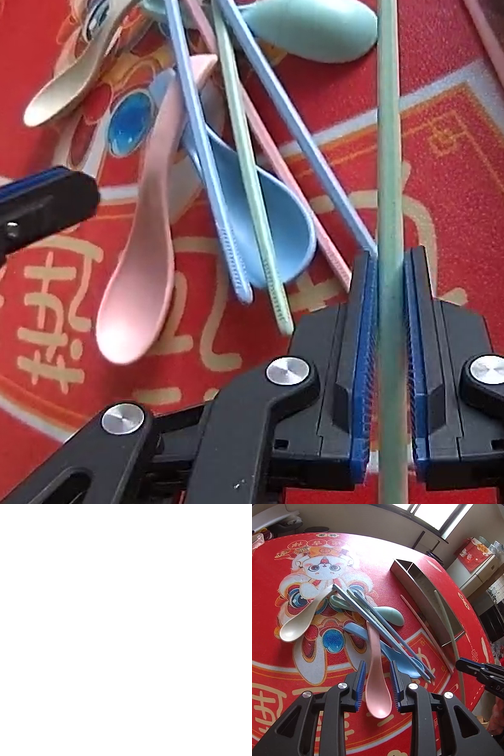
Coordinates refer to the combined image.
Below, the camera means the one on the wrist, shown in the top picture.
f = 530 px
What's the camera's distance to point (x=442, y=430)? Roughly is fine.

about 0.07m

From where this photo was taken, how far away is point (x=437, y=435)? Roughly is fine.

about 0.07m

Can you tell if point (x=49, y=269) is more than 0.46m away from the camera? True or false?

false

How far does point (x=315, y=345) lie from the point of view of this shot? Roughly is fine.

about 0.09m

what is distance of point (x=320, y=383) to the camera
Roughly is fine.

about 0.08m

